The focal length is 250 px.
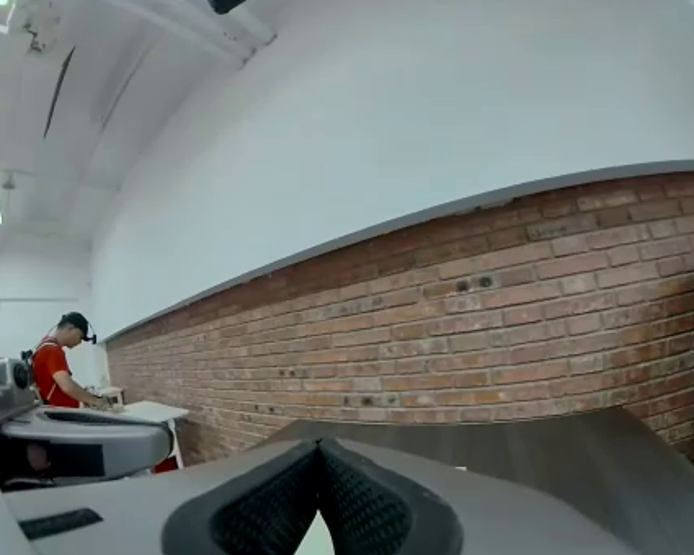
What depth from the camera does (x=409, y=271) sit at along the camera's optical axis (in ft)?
2.764

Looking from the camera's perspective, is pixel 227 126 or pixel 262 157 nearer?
pixel 262 157

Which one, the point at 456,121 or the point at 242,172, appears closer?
the point at 456,121

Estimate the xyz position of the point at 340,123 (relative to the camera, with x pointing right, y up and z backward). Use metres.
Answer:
(-0.016, 0.578, -0.869)

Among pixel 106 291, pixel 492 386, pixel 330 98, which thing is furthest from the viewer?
pixel 106 291

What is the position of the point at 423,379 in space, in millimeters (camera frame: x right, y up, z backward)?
(264, -335, -769)

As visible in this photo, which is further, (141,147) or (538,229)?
(141,147)

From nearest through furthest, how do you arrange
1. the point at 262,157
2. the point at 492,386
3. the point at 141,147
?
the point at 492,386
the point at 262,157
the point at 141,147

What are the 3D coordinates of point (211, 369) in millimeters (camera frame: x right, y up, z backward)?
(-815, -541, -1281)

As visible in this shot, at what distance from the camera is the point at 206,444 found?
49.84 inches

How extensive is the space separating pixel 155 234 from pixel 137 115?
125.7cm

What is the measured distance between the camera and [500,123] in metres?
0.623

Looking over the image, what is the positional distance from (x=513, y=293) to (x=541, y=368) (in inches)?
9.56

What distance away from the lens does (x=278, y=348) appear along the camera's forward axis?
1.059m

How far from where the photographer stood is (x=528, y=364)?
636mm

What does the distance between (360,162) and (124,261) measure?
2417 mm

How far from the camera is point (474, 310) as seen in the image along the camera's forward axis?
0.733 meters

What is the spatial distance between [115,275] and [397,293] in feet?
9.557

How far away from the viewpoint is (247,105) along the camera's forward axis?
116.3 cm

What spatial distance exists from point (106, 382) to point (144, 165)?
314.8 cm

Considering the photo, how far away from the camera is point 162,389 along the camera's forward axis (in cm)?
159.4

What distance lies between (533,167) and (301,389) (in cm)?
112.7

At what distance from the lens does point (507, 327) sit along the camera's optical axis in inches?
26.87
